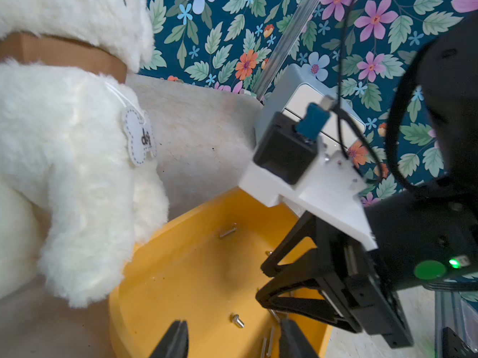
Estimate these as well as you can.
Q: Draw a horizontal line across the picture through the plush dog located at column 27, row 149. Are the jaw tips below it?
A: Yes.
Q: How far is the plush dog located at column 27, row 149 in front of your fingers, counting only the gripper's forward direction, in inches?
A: The plush dog located at column 27, row 149: 2.6 in.
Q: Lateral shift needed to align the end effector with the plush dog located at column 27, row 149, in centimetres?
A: Something like 11.6 cm to the left.
